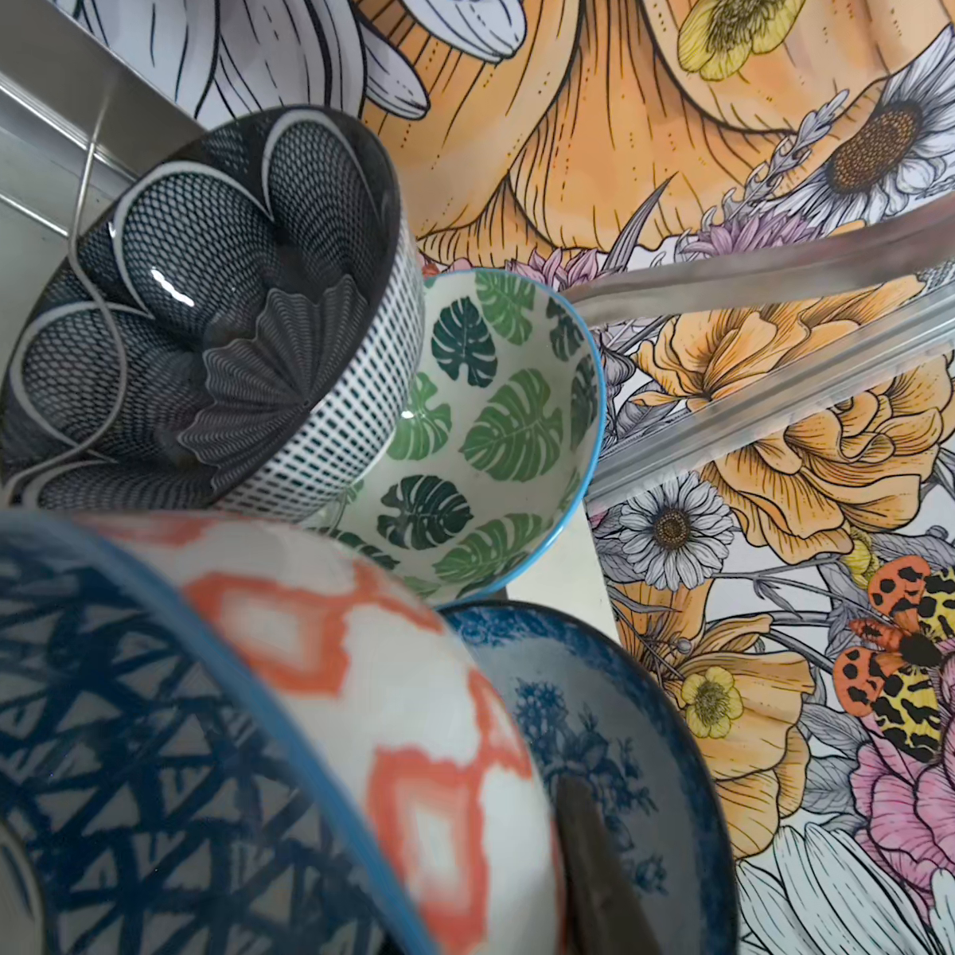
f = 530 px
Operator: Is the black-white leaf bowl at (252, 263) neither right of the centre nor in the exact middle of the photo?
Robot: Yes
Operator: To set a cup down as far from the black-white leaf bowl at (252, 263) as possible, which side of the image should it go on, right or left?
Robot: Right
